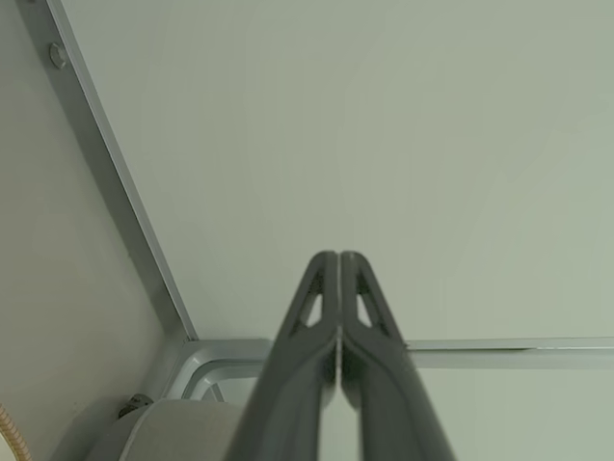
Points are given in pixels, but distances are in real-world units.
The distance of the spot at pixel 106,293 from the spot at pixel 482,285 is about 632 mm.
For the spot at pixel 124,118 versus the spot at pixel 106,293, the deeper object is the spot at pixel 106,293.
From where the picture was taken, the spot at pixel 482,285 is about 774 mm away.
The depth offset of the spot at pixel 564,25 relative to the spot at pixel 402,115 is -94 mm.
